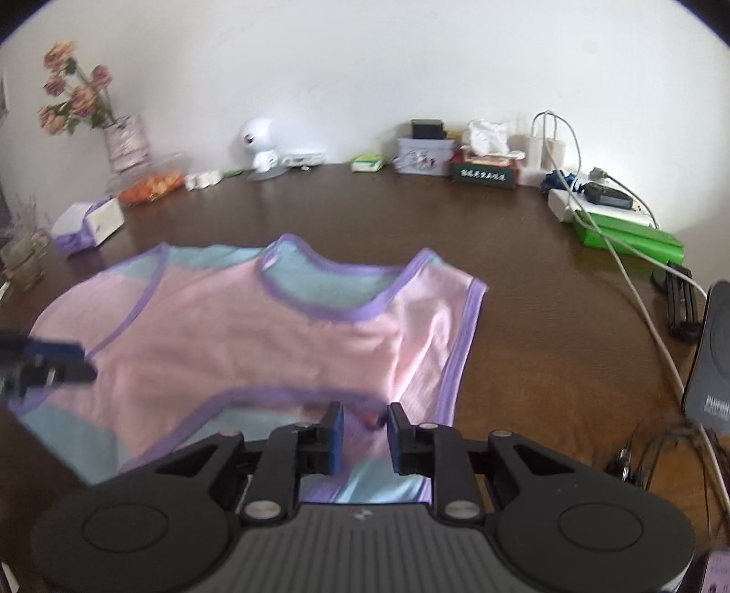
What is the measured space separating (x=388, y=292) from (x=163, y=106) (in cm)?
90.7

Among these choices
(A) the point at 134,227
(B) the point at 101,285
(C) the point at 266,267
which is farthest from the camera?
(A) the point at 134,227

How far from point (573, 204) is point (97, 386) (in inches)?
21.75

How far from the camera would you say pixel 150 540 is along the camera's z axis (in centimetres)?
4.2

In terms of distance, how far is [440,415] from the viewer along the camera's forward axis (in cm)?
18.6

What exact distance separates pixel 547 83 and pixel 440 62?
0.638ft

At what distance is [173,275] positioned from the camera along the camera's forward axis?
0.339m

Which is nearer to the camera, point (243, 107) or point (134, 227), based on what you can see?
point (134, 227)

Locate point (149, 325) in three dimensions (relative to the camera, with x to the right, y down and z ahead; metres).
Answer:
(-0.198, -0.004, 0.273)

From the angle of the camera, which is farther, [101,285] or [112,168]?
[112,168]

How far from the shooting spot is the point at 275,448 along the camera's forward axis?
0.078 metres

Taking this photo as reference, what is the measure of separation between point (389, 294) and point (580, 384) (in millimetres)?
158

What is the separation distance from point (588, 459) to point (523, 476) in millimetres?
136

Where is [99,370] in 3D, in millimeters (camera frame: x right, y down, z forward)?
(-232, 36, 232)

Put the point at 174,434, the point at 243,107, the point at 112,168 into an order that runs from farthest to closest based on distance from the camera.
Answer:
the point at 112,168
the point at 243,107
the point at 174,434

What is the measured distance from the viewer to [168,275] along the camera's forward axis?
1.122 feet

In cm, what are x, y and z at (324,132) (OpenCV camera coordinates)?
(-7.9, -41.4, 62.2)

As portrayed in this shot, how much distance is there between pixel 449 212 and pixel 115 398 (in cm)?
41.5

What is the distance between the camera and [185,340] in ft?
0.828

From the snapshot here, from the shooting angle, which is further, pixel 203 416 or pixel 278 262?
pixel 278 262

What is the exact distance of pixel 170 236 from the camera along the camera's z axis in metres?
0.448

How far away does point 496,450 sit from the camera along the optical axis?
76mm

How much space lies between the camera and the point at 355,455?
0.541 feet
